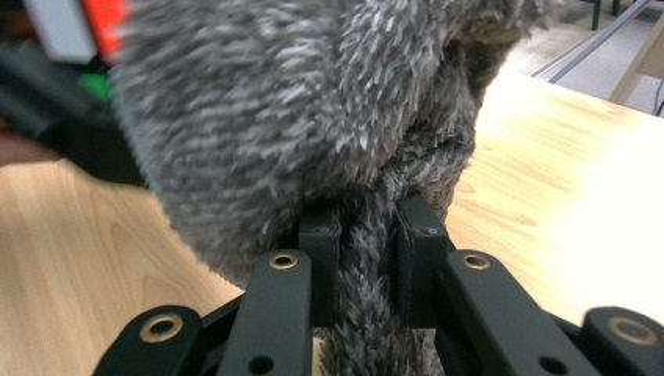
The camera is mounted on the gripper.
Taking depth into account, point x=212, y=235 and point x=597, y=60 are 2.270 metres apart.
The z-distance from the camera to point x=49, y=132 is 0.082 metres.
Between point x=193, y=35 and point x=248, y=234, the distance is 0.043 metres.
Point x=209, y=79 sits 0.069 metres from the camera.
The depth at point x=248, y=234 is 0.077 metres.
